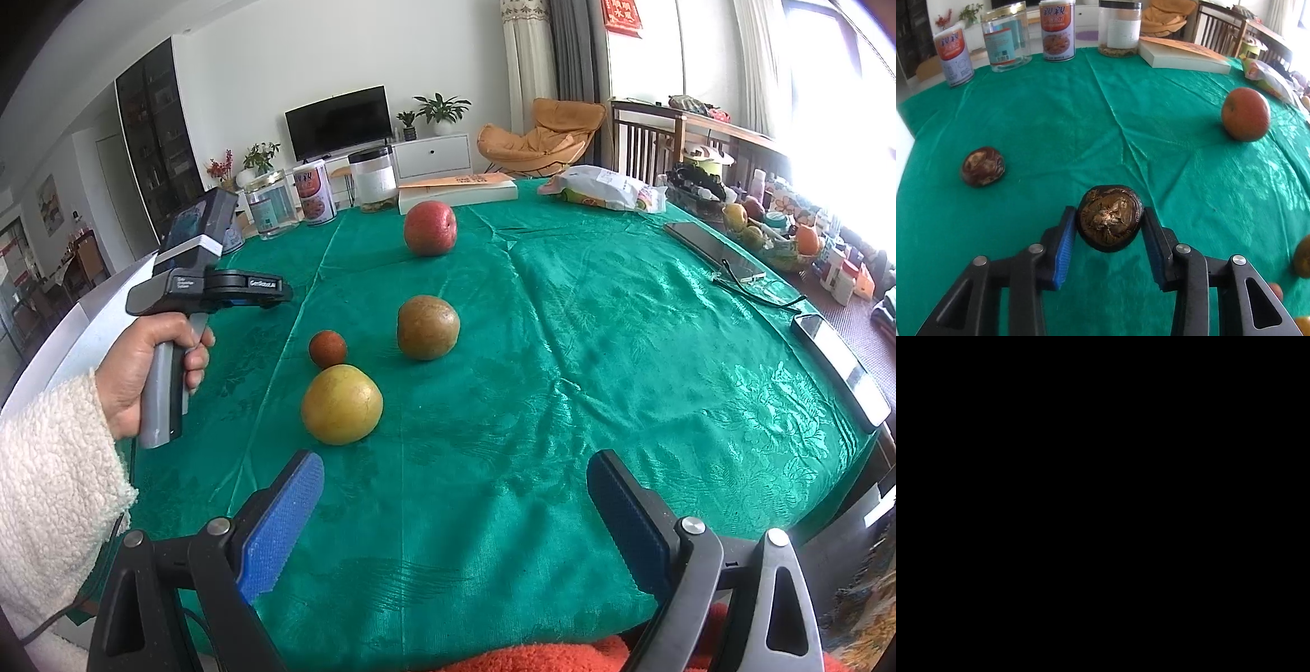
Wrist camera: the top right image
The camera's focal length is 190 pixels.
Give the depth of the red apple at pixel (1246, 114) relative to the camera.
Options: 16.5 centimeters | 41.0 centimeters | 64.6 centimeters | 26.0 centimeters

16.5 centimeters

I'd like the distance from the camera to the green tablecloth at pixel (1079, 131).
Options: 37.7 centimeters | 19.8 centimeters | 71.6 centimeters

19.8 centimeters

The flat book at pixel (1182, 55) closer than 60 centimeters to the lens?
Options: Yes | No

Yes

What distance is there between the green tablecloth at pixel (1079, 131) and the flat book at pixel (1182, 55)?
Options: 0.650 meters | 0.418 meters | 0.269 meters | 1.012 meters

0.269 meters

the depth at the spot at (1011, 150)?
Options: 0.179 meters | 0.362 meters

0.179 meters

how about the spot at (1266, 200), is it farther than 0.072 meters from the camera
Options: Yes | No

Yes

